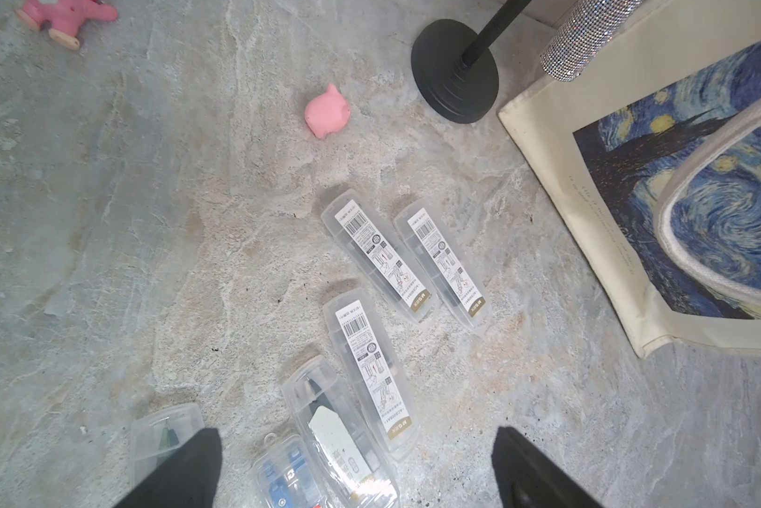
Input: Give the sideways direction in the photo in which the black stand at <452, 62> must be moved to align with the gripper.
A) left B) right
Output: A) left
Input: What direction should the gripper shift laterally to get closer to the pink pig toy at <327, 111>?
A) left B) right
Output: A) left
